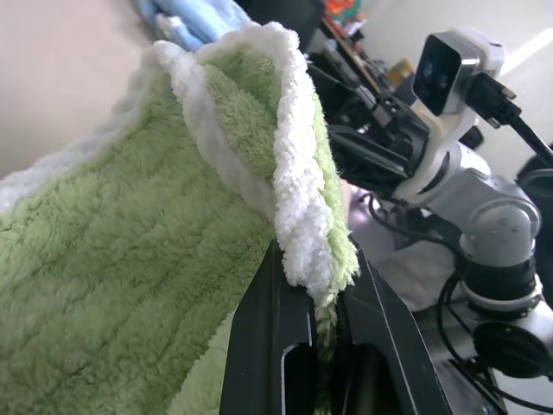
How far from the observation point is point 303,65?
84mm

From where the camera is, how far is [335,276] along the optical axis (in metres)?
0.064

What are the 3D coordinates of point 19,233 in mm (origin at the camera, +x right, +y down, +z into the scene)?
(-70, 6, 92)

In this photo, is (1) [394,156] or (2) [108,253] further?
(1) [394,156]

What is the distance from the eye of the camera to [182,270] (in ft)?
0.337

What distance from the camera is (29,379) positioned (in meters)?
0.085

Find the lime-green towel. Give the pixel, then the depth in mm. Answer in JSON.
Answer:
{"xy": [130, 260], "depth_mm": 103}

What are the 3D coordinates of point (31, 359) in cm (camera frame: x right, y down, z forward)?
(-6.2, 3.8, 8.6)

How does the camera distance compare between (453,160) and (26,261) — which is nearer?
(26,261)

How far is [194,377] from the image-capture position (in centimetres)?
7.4

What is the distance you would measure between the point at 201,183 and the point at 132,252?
29 mm

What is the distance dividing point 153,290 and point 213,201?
3.2 cm

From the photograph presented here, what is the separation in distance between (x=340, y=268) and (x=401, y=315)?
0.014 metres

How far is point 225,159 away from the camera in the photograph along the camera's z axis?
9.6cm

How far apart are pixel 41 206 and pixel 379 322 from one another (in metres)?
0.094

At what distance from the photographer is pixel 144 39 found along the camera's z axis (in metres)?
0.310

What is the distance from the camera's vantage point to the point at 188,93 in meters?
0.093
